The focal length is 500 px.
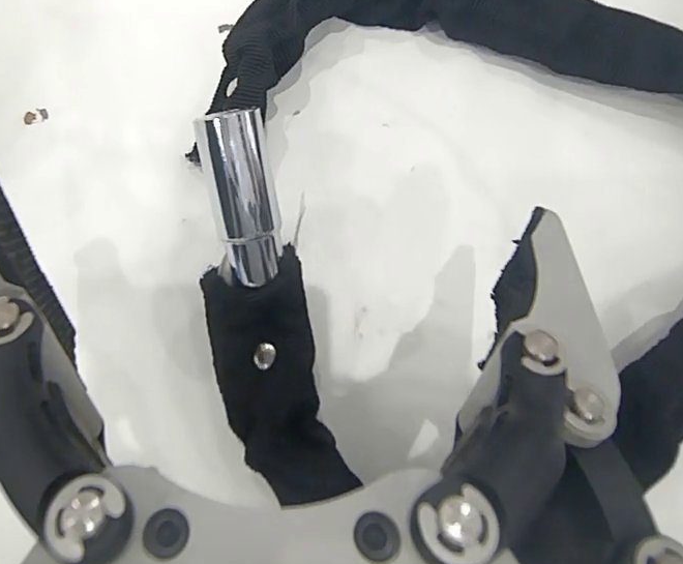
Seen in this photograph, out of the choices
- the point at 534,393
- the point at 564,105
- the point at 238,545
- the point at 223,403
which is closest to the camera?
the point at 238,545

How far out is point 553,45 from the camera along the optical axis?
0.160m

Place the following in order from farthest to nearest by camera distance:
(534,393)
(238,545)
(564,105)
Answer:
(564,105), (534,393), (238,545)

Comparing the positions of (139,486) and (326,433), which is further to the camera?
(326,433)

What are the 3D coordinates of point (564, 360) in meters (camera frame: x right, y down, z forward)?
(0.037, 0.013, 0.091)

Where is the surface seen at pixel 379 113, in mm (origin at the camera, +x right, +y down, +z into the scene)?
(13, -57, 166)

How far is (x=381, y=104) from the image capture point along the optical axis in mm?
166

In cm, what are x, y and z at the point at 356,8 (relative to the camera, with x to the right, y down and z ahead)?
(0.6, -9.3, 15.9)

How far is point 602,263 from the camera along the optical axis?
0.542 ft

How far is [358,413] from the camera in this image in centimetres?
15.5

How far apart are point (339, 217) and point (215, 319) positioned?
0.169 feet

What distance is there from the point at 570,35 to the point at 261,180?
0.375 ft

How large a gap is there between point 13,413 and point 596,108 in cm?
18.6

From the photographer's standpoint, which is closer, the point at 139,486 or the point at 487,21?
the point at 139,486

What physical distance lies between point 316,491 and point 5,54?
183mm

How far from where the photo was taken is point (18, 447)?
0.066 metres

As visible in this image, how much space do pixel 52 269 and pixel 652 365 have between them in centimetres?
18.0

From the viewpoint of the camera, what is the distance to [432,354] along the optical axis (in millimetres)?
158

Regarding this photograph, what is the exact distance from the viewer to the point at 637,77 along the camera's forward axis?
0.528ft

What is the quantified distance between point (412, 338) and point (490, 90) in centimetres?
8.9

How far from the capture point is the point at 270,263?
13.5 cm

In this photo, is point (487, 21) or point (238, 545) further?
point (487, 21)

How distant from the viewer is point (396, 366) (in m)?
0.157
